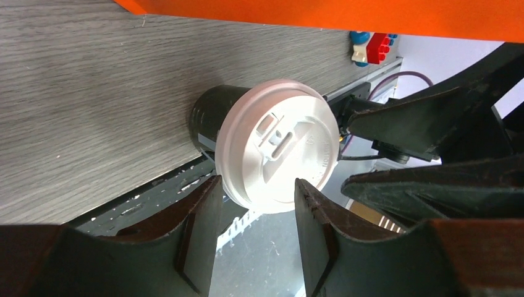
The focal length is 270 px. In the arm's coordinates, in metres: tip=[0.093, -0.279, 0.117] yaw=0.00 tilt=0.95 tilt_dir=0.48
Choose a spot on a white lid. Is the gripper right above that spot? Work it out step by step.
White lid: pixel (277, 140)
Going straight down, the gripper lands at: (249, 178)
Error right in the image ~ 0.025 m
Error up in the image ~ 0.014 m
Image right, in the arm's axes = (cos(yaw), sin(yaw)) = (cos(0.00), sin(0.00)) = (1.000, 0.000)
Image up, in the arm's axes = (-sin(yaw), cos(yaw)) = (0.000, 1.000)
Move = error right * image right + error up * image up = 0.025 * (1.000, 0.000) + 0.014 * (0.000, 1.000) = (0.025, 0.014) m
New position = tip + move = (0.093, -0.279) + (0.025, 0.014) = (0.118, -0.265) m
Distance to move = sqrt(0.025**2 + 0.014**2) = 0.029 m
Lined up (within 0.02 m)? 0.029 >= 0.02, so no
